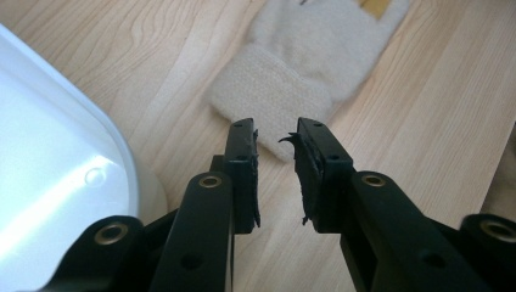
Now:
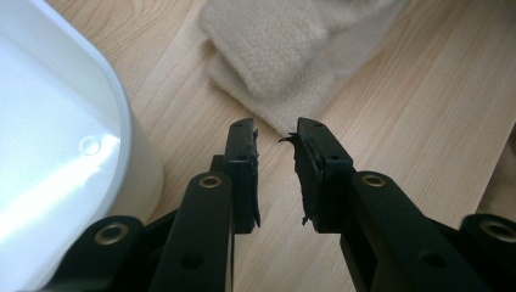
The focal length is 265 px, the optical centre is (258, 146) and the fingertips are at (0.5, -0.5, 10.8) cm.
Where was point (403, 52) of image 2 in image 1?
[398, 70]
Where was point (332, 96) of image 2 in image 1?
[329, 118]
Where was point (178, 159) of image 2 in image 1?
[180, 187]
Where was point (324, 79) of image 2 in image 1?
[321, 105]
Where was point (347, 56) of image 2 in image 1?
[342, 79]
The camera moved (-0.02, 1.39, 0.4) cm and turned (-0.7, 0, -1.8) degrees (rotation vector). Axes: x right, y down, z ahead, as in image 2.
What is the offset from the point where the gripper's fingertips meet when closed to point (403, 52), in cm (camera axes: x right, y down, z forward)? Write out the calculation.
In image 1: (398, 70)
Lens distortion: small
Corrected for the turn = (398, 70) rotated by (0.7, 0, 1.8) degrees = (401, 71)
Shift in y = 71 - 52 = 19 px
Pixels from centre = 71 - 146 = -75 px
Depth = (focal length × move down - pixels from centre × move ahead) / shift = (265 × 1.39 - (-75) × 0.4) / 19 = (368.35 - (-30)) / 19 = 398.35 / 19 = 21.0 cm
Right of the camera ≈ 11.7 cm
Down from the camera ≈ -7.4 cm
From the fingertips = (right, down, depth) - fingertips = (11.7, -7.4, 21.0) - (0.5, -0.5, 10.8) = (11.2, -6.9, 10.2) cm
Is that point where the fingertips would close? no
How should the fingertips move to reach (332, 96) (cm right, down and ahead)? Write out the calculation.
In image 1: (329, 118)
Lens distortion: small
Corrected for the turn = (329, 118) rotated by (0.7, 0, 1.8) degrees = (330, 117)
Shift in y = 117 - 96 = 21 px
Pixels from centre = 117 - 146 = -29 px
Depth = (focal length × move down - pixels from centre × move ahead) / shift = (265 × 1.39 - (-29) × 0.4) / 21 = (368.35 - (-11.6)) / 21 = 379.95 / 21 = 18.1 cm
Right of the camera = (x - centre x) × depth / focal length = (332 - 258) × 18.1 / 265 = 5.1 cm
Down from the camera = (y - centre y) × depth / focal length = (96 - 146) × 18.1 / 265 = -3.4 cm
From the fingertips = (right, down, depth) - fingertips = (5.1, -3.4, 18.1) - (0.5, -0.5, 10.8) = (4.6, -2.9, 7.3) cm
Is that point where the fingertips would close? no
